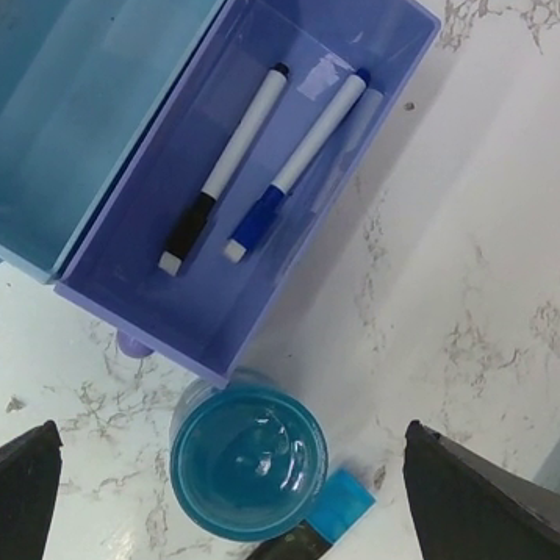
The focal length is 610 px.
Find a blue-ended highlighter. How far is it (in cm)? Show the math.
Pixel: (260, 218)
Edges: (230, 260), (365, 72)
Size in pixels = √((365 - 230)² + (260 - 72)²) = 231 px
Actual size ≈ 11.3 cm
Depth = focal length · actual size / size in pixels = 610 · 11.3 / 231 = 29.8 cm
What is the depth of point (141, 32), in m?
0.290
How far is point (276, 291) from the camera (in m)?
0.238
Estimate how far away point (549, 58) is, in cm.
31.2
